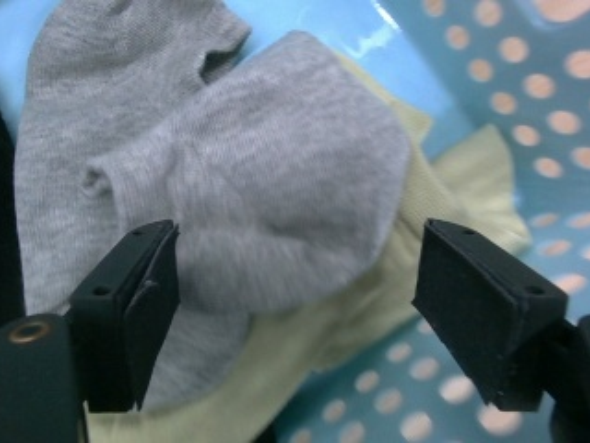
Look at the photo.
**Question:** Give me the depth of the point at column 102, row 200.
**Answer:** 128 millimeters

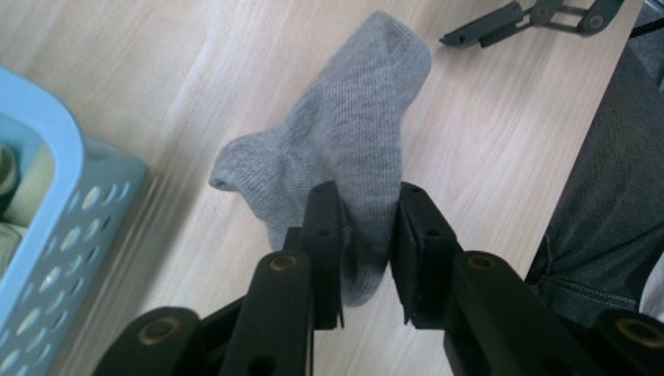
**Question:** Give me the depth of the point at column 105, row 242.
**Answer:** 152 millimeters

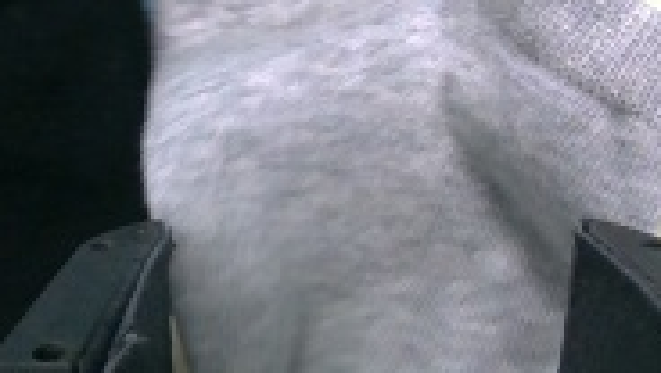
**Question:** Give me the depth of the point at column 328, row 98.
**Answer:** 100 millimeters

